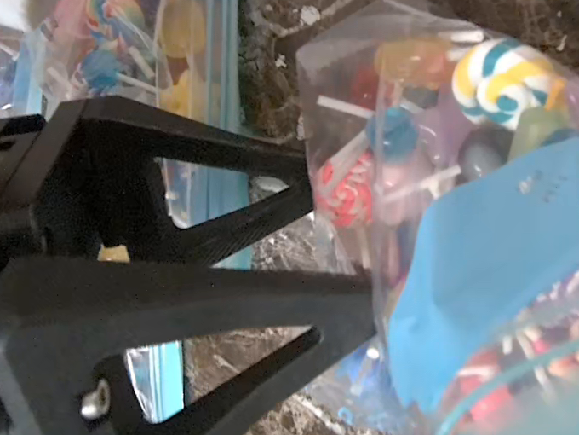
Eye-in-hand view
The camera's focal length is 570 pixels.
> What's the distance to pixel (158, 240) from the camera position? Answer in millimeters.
It's roughly 209 millimeters from the lens.
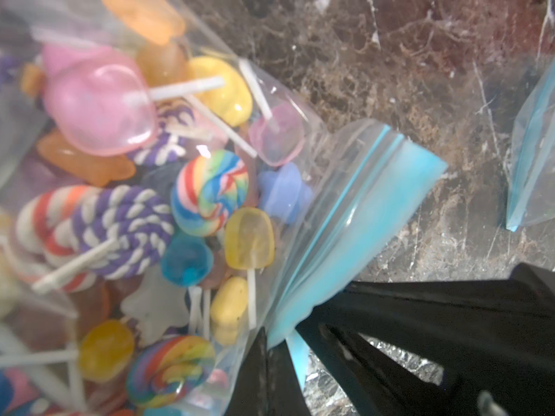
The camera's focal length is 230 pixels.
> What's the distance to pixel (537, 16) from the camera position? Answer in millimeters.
It's roughly 208 millimeters from the lens.
